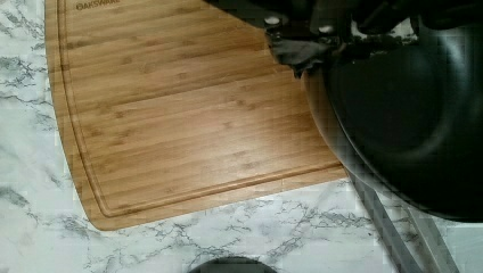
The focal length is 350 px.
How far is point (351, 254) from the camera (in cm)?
42.1
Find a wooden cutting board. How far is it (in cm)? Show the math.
Pixel: (190, 135)
Opposite edges: (58, 120), (285, 68)
Size in the image = √((285 − 58)² + (120 − 68)²) = 233 px
Physical size ≈ 26.1 cm
Depth = focal length × physical size ÷ size in the image = 350 × 26.1 ÷ 233 = 39.2 cm
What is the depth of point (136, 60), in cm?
39.8
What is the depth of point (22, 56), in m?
0.413
